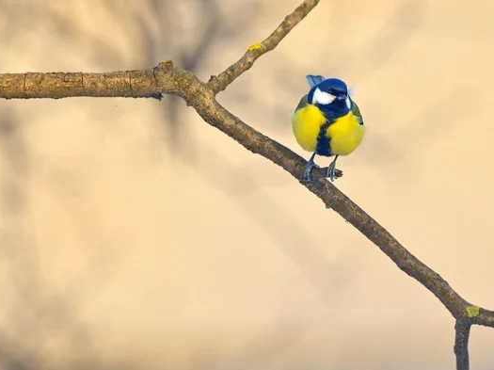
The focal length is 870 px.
The perching bird @ column 326, row 122 has a width of 6 centimetres.
The camera sees the perching bird @ column 326, row 122 at a depth of 74 centimetres.
